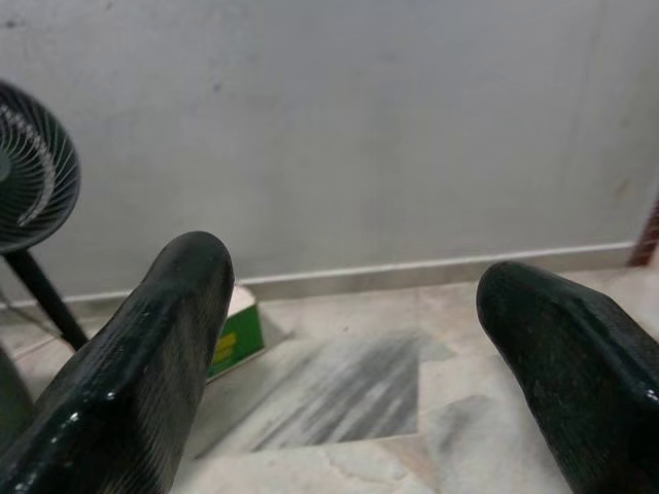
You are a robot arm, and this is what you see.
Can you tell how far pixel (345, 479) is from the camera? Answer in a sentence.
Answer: Pixel (345, 479) appears at a camera distance of 34 in.
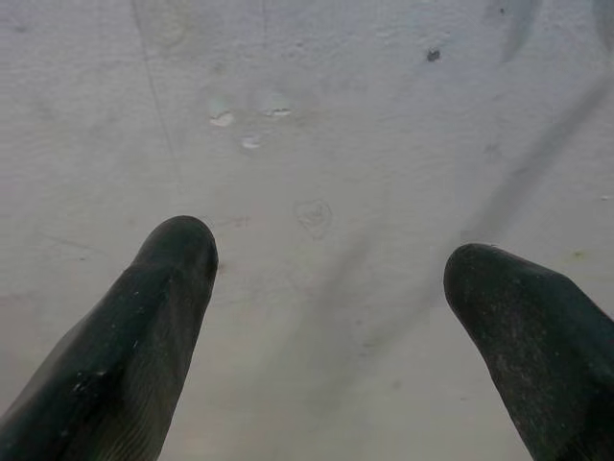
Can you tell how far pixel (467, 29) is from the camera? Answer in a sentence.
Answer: Pixel (467, 29) appears at a camera distance of 9 in.
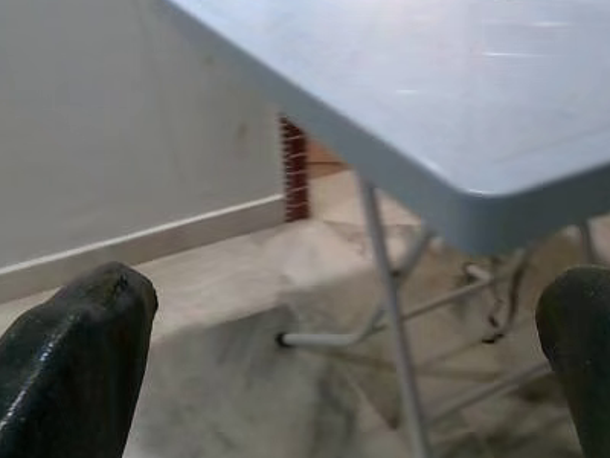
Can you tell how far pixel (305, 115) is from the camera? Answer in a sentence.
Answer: Pixel (305, 115) appears at a camera distance of 22 in.
